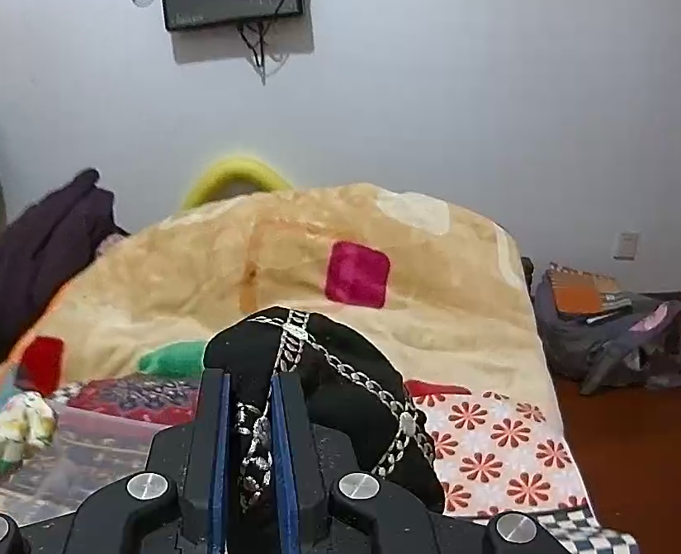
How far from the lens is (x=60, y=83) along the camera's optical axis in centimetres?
138.3

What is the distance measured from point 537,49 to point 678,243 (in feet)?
2.79

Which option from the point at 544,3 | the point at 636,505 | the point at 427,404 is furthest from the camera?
the point at 544,3

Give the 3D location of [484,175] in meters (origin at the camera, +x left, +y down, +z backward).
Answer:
(-0.441, -0.297, -1.473)

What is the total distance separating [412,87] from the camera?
1.37 m

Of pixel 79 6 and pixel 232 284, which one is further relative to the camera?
pixel 79 6

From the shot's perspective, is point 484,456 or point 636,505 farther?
point 636,505

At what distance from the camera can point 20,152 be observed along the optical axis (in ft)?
4.86

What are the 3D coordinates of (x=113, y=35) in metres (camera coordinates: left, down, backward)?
(0.666, -0.743, -1.321)

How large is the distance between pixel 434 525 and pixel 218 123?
1501 millimetres

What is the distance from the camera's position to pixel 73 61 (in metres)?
1.35

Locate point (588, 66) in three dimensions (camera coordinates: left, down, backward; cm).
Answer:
(-76.8, -60.3, -130.2)

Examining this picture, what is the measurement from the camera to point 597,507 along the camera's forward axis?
938 millimetres

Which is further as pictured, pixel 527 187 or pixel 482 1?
pixel 527 187

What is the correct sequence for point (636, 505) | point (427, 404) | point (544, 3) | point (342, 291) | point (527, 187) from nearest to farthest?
point (427, 404)
point (342, 291)
point (636, 505)
point (544, 3)
point (527, 187)

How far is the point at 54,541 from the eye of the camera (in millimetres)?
61

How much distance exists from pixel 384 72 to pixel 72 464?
129.8 centimetres

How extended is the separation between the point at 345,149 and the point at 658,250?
3.762 ft

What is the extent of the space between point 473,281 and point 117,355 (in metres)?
0.50

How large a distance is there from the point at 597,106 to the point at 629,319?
2.064ft

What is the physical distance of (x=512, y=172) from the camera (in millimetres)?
1463

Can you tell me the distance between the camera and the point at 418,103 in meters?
1.39

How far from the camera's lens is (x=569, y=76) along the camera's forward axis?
132.3cm
